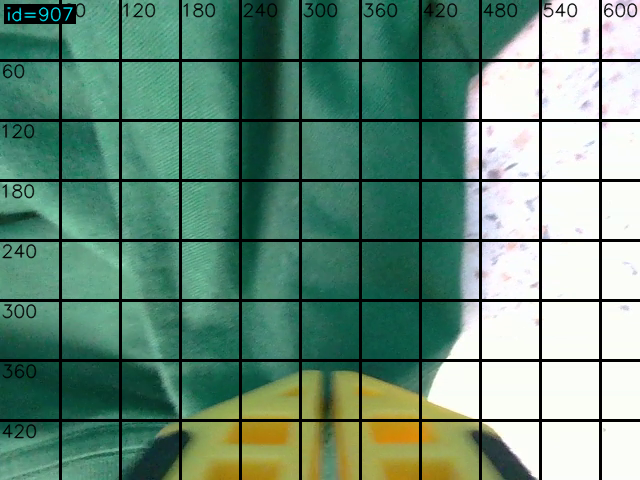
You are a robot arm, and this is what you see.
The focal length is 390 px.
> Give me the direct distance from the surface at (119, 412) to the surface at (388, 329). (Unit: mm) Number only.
103
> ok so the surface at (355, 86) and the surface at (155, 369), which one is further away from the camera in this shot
surface at (155, 369)
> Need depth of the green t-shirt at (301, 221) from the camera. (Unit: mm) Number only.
102
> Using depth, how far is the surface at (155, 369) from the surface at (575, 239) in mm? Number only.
139
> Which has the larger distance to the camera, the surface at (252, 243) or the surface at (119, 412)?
surface at (119, 412)
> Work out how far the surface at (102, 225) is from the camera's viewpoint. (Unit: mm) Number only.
107
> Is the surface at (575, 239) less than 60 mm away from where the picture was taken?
Nope.
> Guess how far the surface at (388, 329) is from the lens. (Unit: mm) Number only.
101
